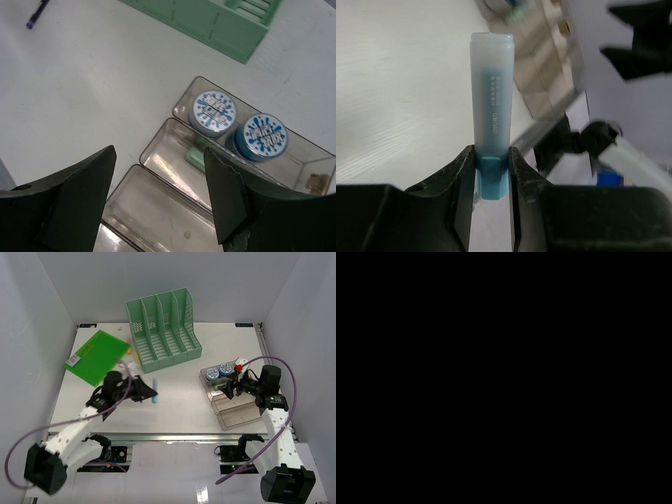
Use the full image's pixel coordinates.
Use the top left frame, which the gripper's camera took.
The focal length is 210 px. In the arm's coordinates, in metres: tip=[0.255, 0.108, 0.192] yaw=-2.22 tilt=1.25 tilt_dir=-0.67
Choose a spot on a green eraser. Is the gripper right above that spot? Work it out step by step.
Green eraser: pixel (192, 157)
Where the gripper would land: (154, 180)
Gap right in the image ≈ 0.055 m
Gap up in the image ≈ 0.032 m
Image right, in the arm's axes = (cos(yaw), sin(yaw)) = (cos(-2.22), sin(-2.22)) = (-0.605, -0.797)
Image up, in the arm's axes = (-sin(yaw), cos(yaw)) = (0.797, -0.605)
Move = gap right × image right + gap up × image up = 0.055 × (-0.605, -0.797) + 0.032 × (0.797, -0.605) = (-0.008, -0.063) m
Goal = tip + move = (0.255, 0.108) + (-0.008, -0.063) = (0.247, 0.045) m
Distance to move = √((-0.008)² + (-0.063)²) = 0.064 m
Lined up (within 0.02 m)? 0.064 ≥ 0.02, so no
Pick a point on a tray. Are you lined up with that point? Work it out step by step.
Tray: pixel (152, 210)
Where the gripper would land: (154, 180)
Gap right in the image ≈ -0.003 m
Gap up in the image ≈ -0.044 m
Image right, in the arm's axes = (cos(yaw), sin(yaw)) = (cos(-2.22), sin(-2.22)) = (-0.605, -0.797)
Image up, in the arm's axes = (-sin(yaw), cos(yaw)) = (0.797, -0.605)
Move = gap right × image right + gap up × image up = -0.003 × (-0.605, -0.797) + (-0.044) × (0.797, -0.605) = (-0.033, 0.029) m
Goal = tip + move = (0.255, 0.108) + (-0.033, 0.029) = (0.222, 0.137) m
Distance to move = √((-0.033)² + 0.029²) = 0.044 m
Lined up (within 0.02 m)? 0.044 ≥ 0.02, so no
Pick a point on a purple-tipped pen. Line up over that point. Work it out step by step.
Purple-tipped pen: pixel (37, 13)
Where the gripper would land: (154, 180)
Gap right in the image ≈ -0.236 m
Gap up in the image ≈ 0.306 m
Image right, in the arm's axes = (cos(yaw), sin(yaw)) = (cos(-2.22), sin(-2.22)) = (-0.605, -0.797)
Image up, in the arm's axes = (-sin(yaw), cos(yaw)) = (0.797, -0.605)
Move = gap right × image right + gap up × image up = -0.236 × (-0.605, -0.797) + 0.306 × (0.797, -0.605) = (0.387, 0.003) m
Goal = tip + move = (0.255, 0.108) + (0.387, 0.003) = (0.642, 0.111) m
Distance to move = √(0.387² + 0.003²) = 0.387 m
Lined up to begin with (within 0.02 m)? 0.387 ≥ 0.02, so no
